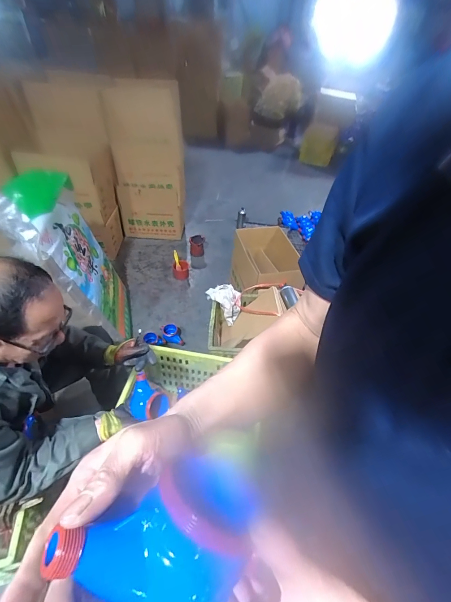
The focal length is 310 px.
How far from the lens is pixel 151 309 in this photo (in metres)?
1.75

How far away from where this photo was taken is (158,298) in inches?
71.28

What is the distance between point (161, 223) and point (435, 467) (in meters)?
2.04

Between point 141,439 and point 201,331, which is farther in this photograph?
point 201,331

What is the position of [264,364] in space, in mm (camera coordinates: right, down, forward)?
(43, 69, 337)

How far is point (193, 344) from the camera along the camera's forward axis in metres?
1.57

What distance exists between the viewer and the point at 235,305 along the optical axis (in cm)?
143.2

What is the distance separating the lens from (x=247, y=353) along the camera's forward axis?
0.35 meters

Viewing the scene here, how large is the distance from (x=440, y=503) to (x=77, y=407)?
144.7 cm

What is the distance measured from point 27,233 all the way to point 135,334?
758mm

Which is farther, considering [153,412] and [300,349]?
[153,412]

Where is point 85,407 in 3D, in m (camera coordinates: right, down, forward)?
(-0.624, 0.476, 1.374)

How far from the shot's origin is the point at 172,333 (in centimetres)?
158.0

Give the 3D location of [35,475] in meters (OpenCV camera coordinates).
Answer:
(-0.436, 0.401, 0.709)

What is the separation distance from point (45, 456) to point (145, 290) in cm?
120.2

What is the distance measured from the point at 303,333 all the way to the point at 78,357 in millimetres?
776

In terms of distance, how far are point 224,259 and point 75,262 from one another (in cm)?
109.2

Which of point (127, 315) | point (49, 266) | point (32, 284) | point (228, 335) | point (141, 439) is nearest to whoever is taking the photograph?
point (141, 439)

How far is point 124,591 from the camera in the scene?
183mm

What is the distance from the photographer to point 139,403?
31.21 inches

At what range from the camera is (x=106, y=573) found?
0.596 feet

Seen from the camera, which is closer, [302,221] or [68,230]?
[68,230]

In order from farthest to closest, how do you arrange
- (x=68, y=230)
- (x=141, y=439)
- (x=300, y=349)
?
(x=68, y=230), (x=300, y=349), (x=141, y=439)
